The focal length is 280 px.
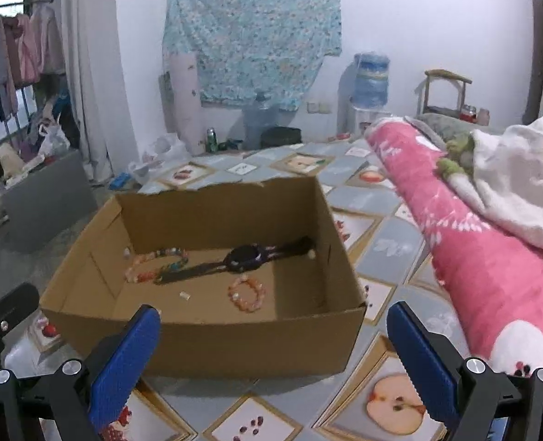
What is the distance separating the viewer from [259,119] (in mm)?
1989

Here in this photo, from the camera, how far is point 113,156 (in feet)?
5.845

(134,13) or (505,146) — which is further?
(134,13)

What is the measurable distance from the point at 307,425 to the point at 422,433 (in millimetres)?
106

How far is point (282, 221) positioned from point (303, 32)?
187.0cm

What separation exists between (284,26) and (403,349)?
2138mm

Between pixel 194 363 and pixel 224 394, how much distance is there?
4.5cm

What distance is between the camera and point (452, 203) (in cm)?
41.8

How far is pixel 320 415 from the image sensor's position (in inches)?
7.99

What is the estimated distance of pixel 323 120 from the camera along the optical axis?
203.3 cm

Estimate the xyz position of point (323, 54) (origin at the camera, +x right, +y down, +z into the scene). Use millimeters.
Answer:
(365, -1189, 1755)

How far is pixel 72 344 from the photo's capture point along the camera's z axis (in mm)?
212

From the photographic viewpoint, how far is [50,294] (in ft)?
0.659

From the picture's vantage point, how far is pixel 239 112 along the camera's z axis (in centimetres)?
205.6

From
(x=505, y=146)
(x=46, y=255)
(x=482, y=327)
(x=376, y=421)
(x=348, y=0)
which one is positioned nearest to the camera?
(x=376, y=421)

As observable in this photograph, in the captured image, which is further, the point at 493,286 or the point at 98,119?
the point at 98,119

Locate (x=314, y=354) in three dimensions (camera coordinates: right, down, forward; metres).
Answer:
(0.035, 0.108, 0.210)
